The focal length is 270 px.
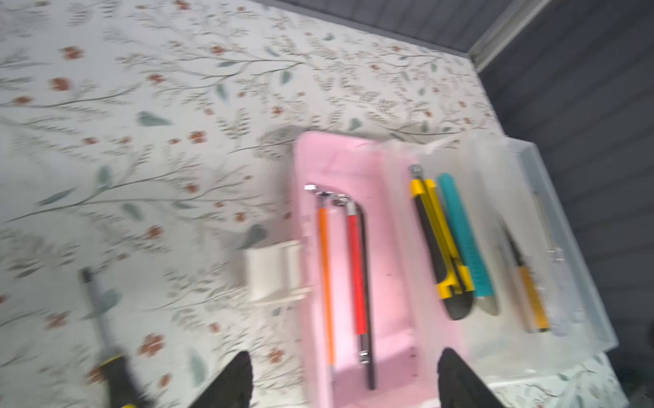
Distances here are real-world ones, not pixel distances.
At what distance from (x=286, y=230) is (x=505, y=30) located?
0.696 metres

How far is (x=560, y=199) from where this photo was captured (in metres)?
0.539

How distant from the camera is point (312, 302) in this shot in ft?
0.731

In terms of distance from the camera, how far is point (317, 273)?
23.0cm

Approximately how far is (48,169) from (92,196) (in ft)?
0.132

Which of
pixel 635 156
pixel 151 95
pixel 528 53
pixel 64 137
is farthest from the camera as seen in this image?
pixel 528 53

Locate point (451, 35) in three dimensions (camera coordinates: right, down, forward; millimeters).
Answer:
(296, -372, 627)

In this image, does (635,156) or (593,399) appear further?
(635,156)

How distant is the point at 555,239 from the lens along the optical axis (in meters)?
0.294

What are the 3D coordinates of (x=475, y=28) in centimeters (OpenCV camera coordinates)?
(35.2, -38.7, 62.2)

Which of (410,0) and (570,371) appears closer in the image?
(570,371)

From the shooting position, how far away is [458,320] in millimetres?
243

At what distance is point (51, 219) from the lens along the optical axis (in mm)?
244

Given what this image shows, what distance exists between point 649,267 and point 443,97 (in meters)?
0.456

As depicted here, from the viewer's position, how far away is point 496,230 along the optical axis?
274 millimetres

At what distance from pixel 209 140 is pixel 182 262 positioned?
0.134 m

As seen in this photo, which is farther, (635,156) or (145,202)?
(635,156)

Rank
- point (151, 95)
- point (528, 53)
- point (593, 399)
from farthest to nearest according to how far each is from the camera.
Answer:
point (528, 53) → point (593, 399) → point (151, 95)

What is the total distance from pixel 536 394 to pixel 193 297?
460mm

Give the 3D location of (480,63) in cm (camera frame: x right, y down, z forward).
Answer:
(40.1, -34.2, 68.3)

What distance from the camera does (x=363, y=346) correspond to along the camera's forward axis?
0.928 feet

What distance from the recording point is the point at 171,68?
34.0 cm

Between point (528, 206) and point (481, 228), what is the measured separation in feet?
0.209
